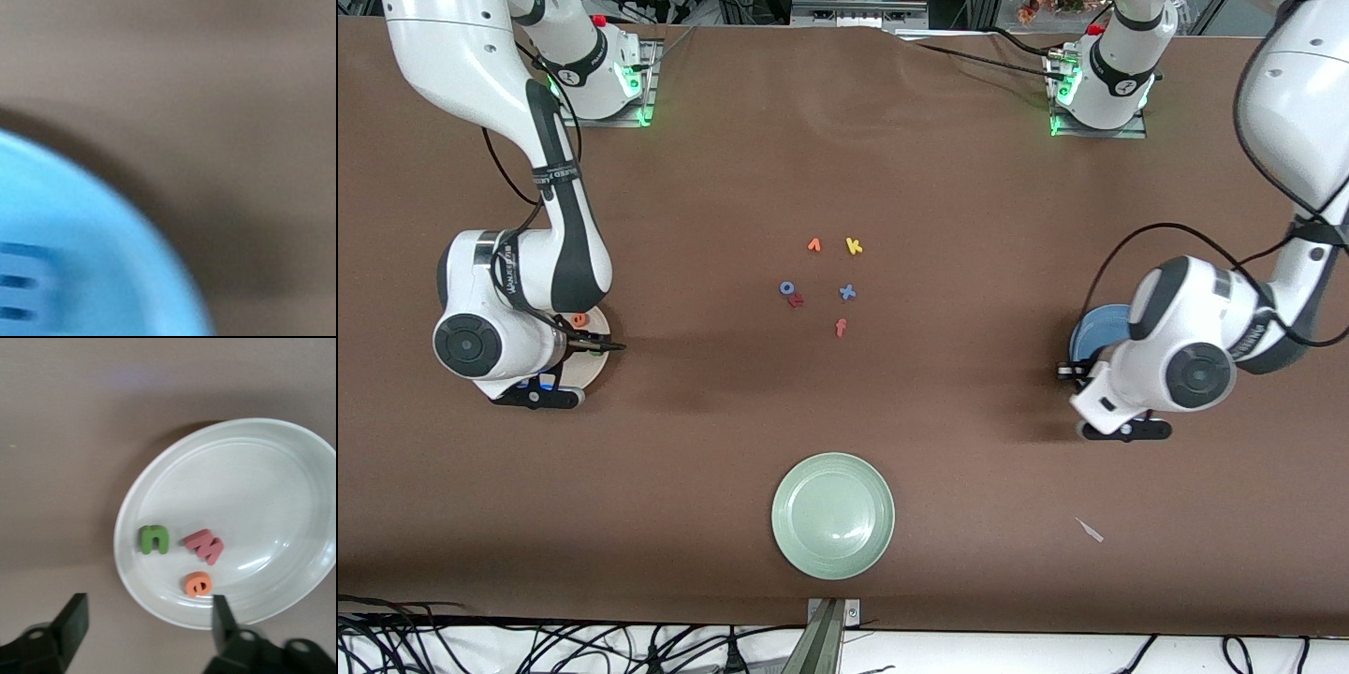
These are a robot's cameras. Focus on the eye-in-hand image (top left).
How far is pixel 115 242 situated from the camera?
9.24 inches

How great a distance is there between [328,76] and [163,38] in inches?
2.14

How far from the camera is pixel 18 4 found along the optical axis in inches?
8.31

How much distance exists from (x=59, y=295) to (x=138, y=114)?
76 millimetres

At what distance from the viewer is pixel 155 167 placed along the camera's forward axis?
230 mm

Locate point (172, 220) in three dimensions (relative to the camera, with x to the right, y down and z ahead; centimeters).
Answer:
(0.2, 1.9, 23.7)

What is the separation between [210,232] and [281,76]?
6.2cm

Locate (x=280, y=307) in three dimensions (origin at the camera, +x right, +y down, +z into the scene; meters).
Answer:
(0.043, 0.053, 0.248)

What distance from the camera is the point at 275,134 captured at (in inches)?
8.71

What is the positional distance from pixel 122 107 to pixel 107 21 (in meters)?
0.029

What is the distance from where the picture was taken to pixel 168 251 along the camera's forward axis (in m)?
0.242

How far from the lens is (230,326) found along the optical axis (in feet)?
0.832

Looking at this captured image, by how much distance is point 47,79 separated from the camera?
0.722ft

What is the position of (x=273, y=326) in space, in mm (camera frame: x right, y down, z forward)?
(40, 61, 252)

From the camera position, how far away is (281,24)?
20.7 centimetres

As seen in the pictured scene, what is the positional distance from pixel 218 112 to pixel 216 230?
0.045 meters

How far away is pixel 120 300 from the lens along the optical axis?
24.5 centimetres
